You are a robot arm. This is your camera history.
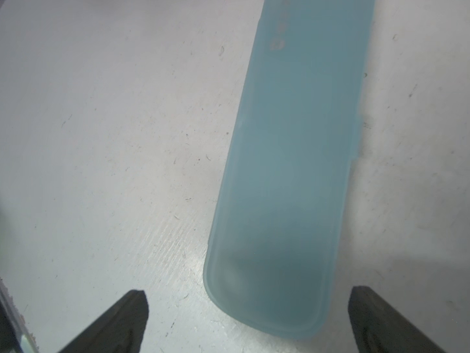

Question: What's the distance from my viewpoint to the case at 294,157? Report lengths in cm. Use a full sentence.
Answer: The case at 294,157 lies at roughly 14.2 cm from the camera.

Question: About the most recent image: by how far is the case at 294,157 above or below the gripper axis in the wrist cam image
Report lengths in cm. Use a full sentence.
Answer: To line the gripper up with the case at 294,157 in its own frame, it must move 3.1 cm up.

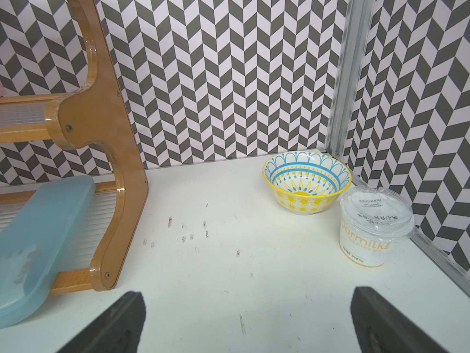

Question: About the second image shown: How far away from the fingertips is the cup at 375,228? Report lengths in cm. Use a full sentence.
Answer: Measured at the fingertips, my distance to the cup at 375,228 is 19.3 cm.

